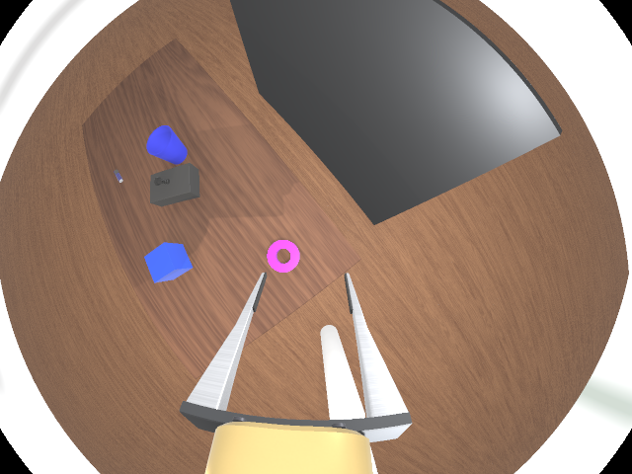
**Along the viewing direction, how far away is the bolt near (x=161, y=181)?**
Around 43.0cm.

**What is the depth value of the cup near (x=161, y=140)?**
Around 44.5cm.

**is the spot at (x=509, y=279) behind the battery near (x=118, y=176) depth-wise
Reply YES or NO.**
YES.

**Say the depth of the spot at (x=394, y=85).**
Around 38.8cm.

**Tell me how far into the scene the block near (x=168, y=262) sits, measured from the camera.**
Around 40.4cm.

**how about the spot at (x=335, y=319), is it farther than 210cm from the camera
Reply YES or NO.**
NO.

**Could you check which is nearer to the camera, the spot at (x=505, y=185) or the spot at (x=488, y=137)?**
The spot at (x=488, y=137).

